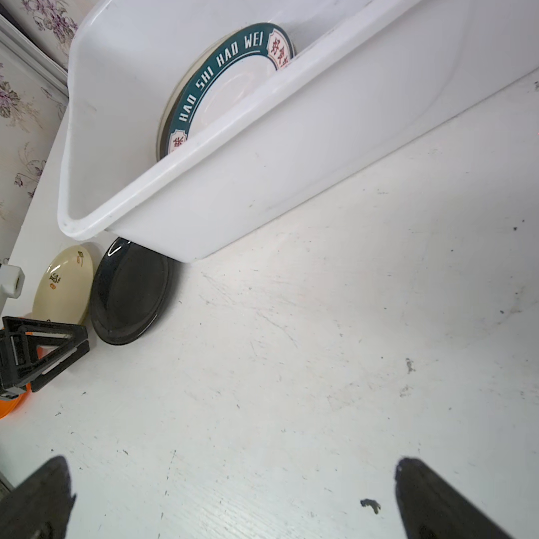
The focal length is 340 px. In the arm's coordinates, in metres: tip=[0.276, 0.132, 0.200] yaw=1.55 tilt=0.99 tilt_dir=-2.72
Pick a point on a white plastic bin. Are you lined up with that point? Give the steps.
White plastic bin: pixel (405, 54)
Spot straight below the gripper: (371, 447)
Offset right in the picture ≈ 0.075 m
Offset up in the picture ≈ 0.208 m
Picture right, in the arm's axes = (cos(yaw), sin(yaw)) = (cos(1.55), sin(1.55)) = (0.021, 1.000)
Picture up, in the arm's axes = (-sin(yaw), cos(yaw)) = (-1.000, 0.021)
Move = offset right × picture right + offset up × picture up = 0.075 × (0.021, 1.000) + 0.208 × (-1.000, 0.021) = (-0.206, 0.079) m
Target = tip + move = (0.276, 0.132) + (-0.206, 0.079) = (0.070, 0.211) m
Distance to move = √((-0.206)² + 0.079²) = 0.221 m
Lined up (within 0.02 m)? 0.221 ≥ 0.02, so no
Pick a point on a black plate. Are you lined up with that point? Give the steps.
Black plate: pixel (135, 272)
Spot straight below the gripper: (371, 447)
Offset right in the picture ≈ -0.261 m
Offset up in the picture ≈ 0.193 m
Picture right, in the arm's axes = (cos(yaw), sin(yaw)) = (cos(1.55), sin(1.55)) = (0.021, 1.000)
Picture up, in the arm's axes = (-sin(yaw), cos(yaw)) = (-1.000, 0.021)
Move = offset right × picture right + offset up × picture up = -0.261 × (0.021, 1.000) + 0.193 × (-1.000, 0.021) = (-0.198, -0.257) m
Target = tip + move = (0.276, 0.132) + (-0.198, -0.257) = (0.078, -0.125) m
Distance to move = √((-0.198)² + (-0.257)²) = 0.324 m
Lined up (within 0.02 m)? 0.324 ≥ 0.02, so no
